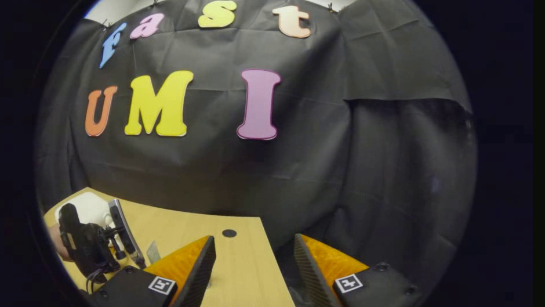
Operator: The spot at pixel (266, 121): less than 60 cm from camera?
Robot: No
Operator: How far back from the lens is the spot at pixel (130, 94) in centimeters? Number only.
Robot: 69.8
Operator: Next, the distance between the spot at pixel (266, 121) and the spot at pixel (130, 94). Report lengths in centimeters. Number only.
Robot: 68.9
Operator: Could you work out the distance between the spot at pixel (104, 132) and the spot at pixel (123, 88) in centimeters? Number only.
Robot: 27.1
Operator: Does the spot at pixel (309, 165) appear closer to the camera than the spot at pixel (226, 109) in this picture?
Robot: No
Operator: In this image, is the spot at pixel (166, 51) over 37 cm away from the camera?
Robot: Yes
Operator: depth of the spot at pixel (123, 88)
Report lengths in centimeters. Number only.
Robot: 68.1
